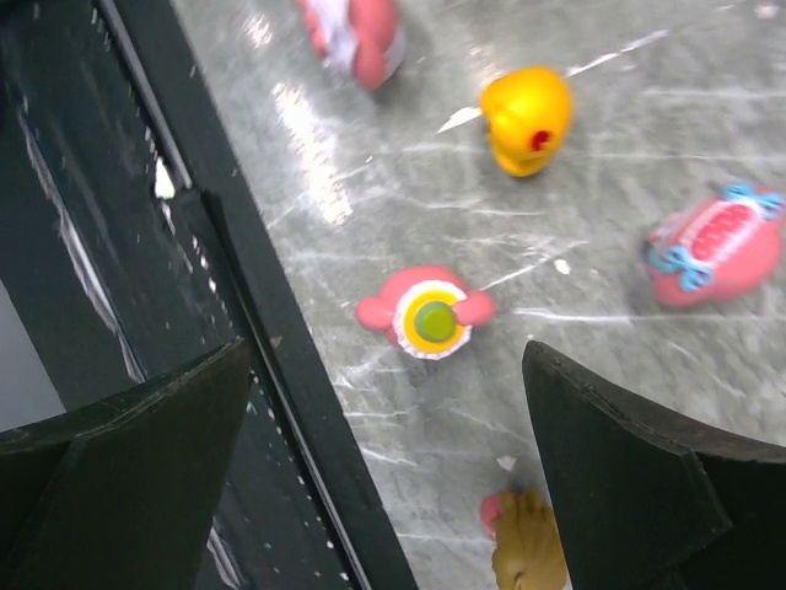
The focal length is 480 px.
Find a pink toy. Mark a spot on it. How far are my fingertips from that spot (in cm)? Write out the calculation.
Where the fingertips would meet: pixel (384, 352), depth ≈ 14.9 cm
Pink toy: pixel (710, 252), depth ≈ 17.9 cm
Ahead = object depth - fingertip depth = 17.9 - 14.9 = 3.0 cm
Right of the fingertips ≈ 12.1 cm
Down from the fingertips ≈ -3.3 cm
Straight-line distance = √(ahead² + right² + down²) = √(3.0² + 12.1² + (-3.3)²) = 12.9 cm
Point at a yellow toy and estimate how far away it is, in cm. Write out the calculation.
Pixel: (525, 105)
Edge pixels: (489, 132), (571, 110)
Size in pixels = √((571 - 489)² + (132 - 110)²) = 85 px
Physical size ≈ 3.3 cm
Depth = focal length × physical size / size in pixels = 480 × 3.3 / 85 = 18.6 cm
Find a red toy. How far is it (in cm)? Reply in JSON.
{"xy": [356, 33], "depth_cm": 18.5}
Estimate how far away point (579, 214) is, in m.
0.235
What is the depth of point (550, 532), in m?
0.225
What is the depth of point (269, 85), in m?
0.245
